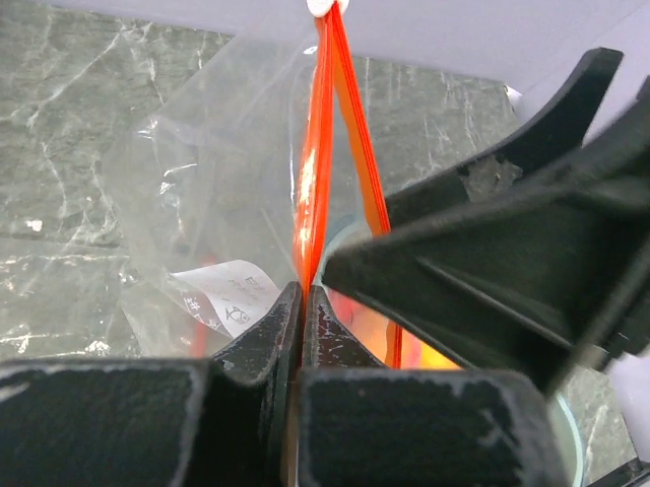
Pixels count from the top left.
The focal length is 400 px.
> farther from camera: point (581, 214) or point (41, 56)?
point (41, 56)
> what depth is point (434, 244) at
[centimetres] A rough figure will do.
12 centimeters
> I want to know how far point (50, 133) is from point (581, 214). [centimetres] A rough figure will do.
48 centimeters
> State how much farther from the camera point (511, 67) is than point (50, 133). [centimetres] A rough figure will do.
34 centimeters
> Distance from camera to point (575, 237): does it exceed 20 centimeters? True or false?
false
> Give me the range from the camera to point (260, 340). [centimetres] A rough figure will do.
9 centimeters
> Give an estimate of the distance between point (260, 340) and point (575, 237). [centimetres] A rough figure will do.
9 centimeters
